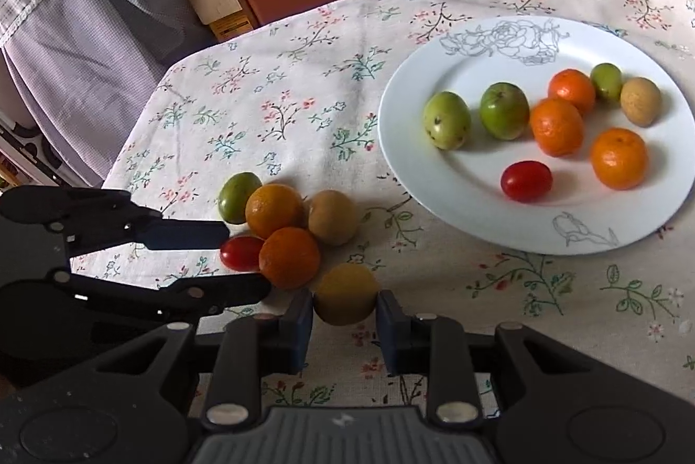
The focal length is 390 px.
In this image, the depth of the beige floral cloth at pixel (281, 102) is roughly 31.2 centimetres.
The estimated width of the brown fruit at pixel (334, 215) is 2.6 centimetres.
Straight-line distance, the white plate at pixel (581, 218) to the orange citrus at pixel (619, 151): 3.8 centimetres.
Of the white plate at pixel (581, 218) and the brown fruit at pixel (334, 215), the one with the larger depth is the brown fruit.
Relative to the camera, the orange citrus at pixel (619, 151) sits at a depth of 15.3 centimetres.
